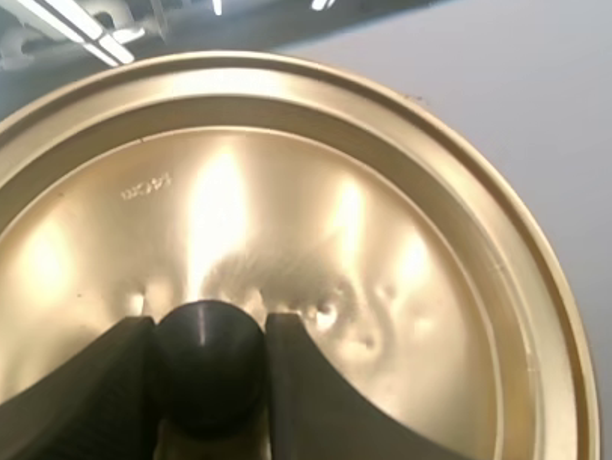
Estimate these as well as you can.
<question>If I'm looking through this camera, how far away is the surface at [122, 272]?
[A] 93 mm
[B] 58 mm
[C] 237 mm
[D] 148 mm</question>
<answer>[D]</answer>
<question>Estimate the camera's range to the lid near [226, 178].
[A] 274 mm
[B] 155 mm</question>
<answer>[B]</answer>
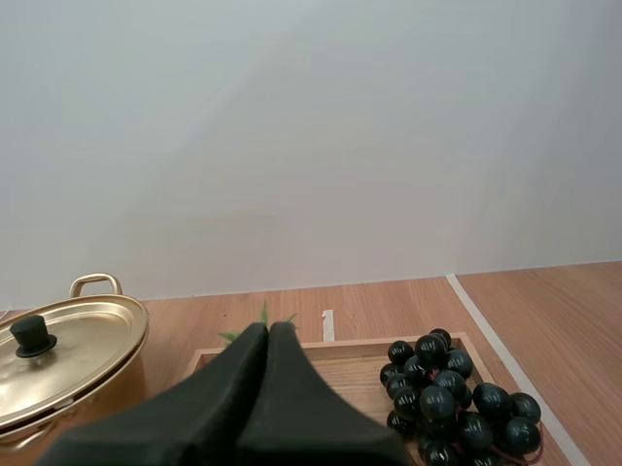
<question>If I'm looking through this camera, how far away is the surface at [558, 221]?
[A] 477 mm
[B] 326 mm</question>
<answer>[A]</answer>
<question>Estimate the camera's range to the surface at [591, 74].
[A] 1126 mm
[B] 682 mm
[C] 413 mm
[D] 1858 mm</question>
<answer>[C]</answer>
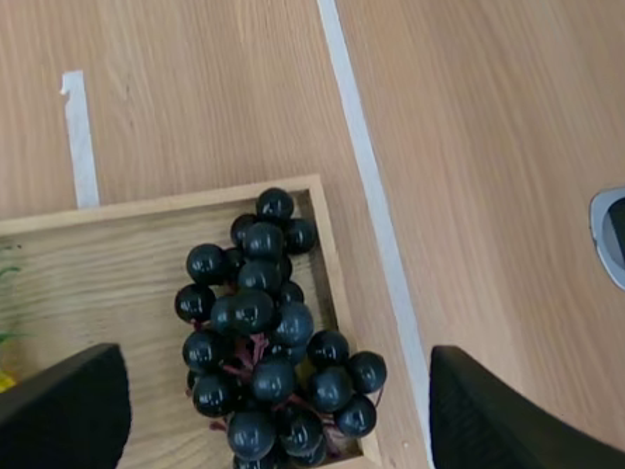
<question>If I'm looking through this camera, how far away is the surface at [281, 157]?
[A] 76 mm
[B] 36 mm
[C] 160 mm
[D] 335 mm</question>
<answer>[D]</answer>
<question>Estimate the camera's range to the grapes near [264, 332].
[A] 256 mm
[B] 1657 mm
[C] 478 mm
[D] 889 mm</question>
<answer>[A]</answer>
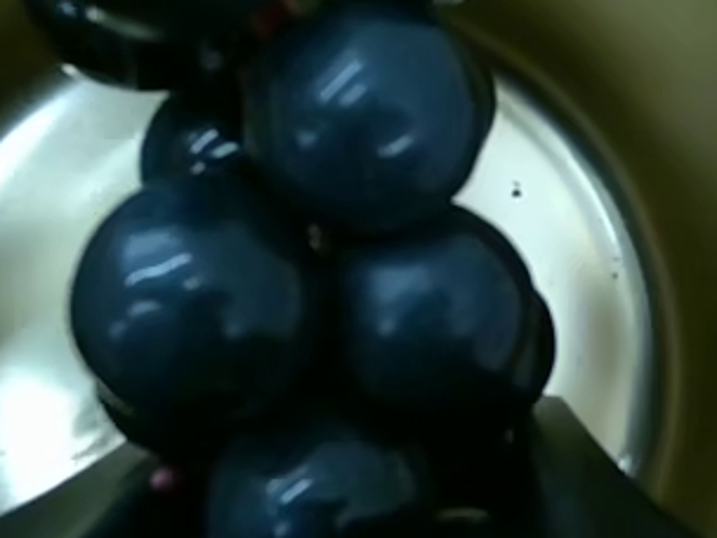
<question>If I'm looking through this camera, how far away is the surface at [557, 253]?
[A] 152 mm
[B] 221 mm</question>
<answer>[A]</answer>
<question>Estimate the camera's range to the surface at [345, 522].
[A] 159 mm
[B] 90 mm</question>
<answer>[B]</answer>
